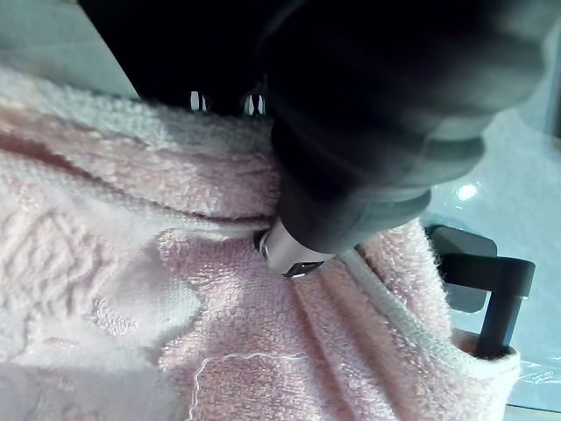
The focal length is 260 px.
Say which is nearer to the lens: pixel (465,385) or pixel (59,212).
Pixel (465,385)
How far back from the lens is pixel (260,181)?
105 mm
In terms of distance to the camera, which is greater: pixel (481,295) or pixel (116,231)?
Pixel (481,295)
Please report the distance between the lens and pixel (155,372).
126 mm
